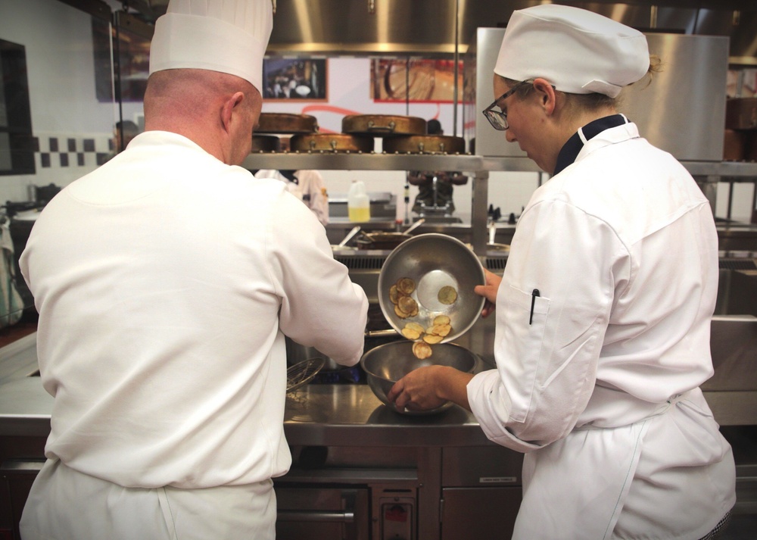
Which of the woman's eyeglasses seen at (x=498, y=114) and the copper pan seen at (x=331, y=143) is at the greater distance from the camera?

the copper pan

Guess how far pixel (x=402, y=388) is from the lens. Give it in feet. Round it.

6ft

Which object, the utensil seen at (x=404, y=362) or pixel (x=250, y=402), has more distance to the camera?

the utensil seen at (x=404, y=362)

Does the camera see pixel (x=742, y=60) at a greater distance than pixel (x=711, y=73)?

yes

